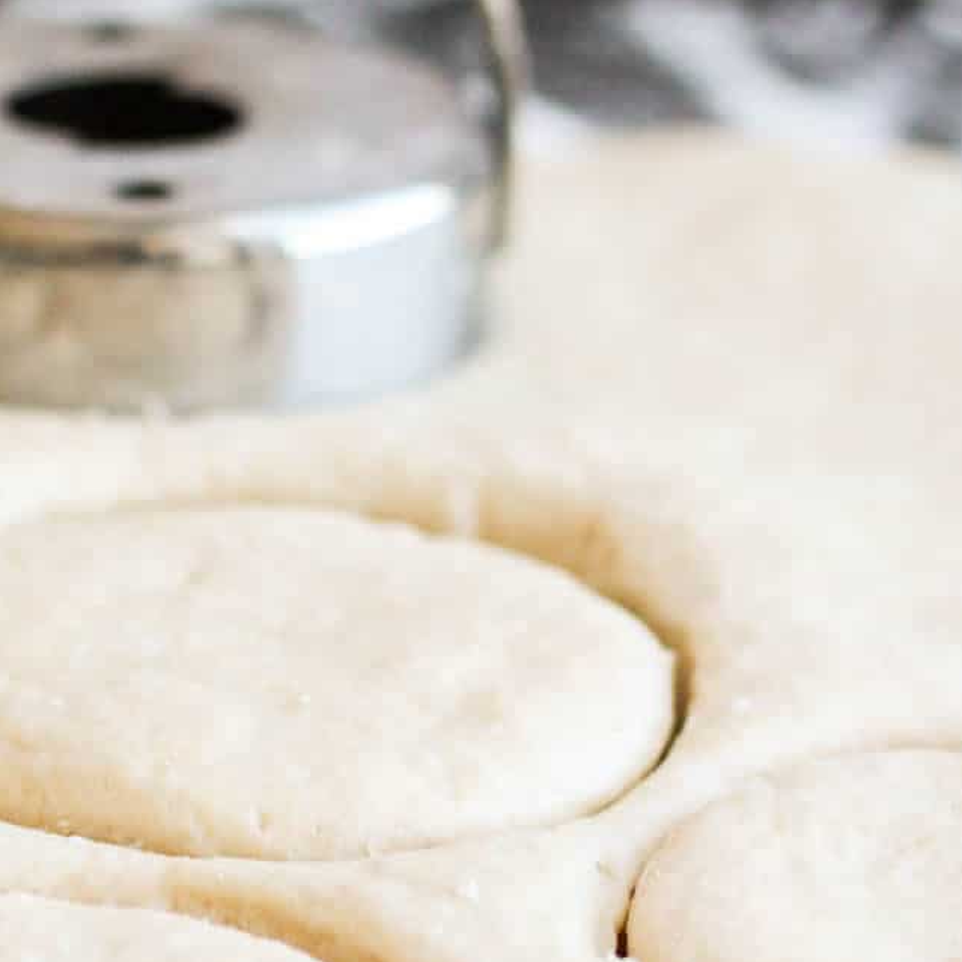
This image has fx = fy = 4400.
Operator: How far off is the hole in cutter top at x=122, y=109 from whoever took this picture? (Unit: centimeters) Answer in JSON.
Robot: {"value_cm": 42.5}
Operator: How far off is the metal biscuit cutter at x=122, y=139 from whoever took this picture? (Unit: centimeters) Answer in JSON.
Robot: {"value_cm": 42.3}
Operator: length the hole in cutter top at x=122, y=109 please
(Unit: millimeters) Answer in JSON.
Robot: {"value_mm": 23}
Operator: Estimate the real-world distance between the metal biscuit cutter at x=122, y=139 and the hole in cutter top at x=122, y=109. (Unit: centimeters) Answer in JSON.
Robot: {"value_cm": 0.4}
